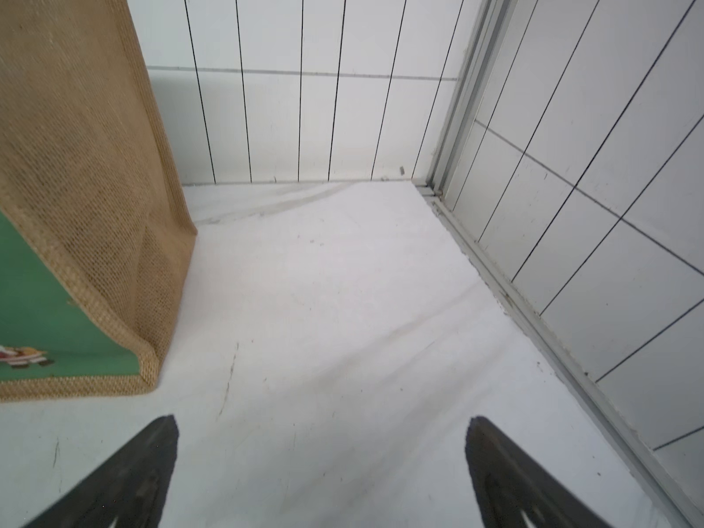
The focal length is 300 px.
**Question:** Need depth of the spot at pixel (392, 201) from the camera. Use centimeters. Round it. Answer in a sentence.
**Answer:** The spot at pixel (392, 201) appears at a camera distance of 46 cm.

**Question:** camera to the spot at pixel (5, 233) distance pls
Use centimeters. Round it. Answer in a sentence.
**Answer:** The distance between the lens and the spot at pixel (5, 233) is 11 cm.

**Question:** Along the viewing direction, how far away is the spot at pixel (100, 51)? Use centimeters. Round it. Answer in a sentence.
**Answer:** The distance between the lens and the spot at pixel (100, 51) is 17 cm.

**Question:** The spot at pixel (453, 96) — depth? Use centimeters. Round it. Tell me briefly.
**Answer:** The depth of the spot at pixel (453, 96) is 48 cm.

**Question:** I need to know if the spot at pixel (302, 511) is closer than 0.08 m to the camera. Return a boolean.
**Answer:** false

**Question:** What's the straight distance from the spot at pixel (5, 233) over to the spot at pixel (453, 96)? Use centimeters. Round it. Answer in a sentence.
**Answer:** Measured in 3D, the distance from the spot at pixel (5, 233) to the spot at pixel (453, 96) is 53 cm.

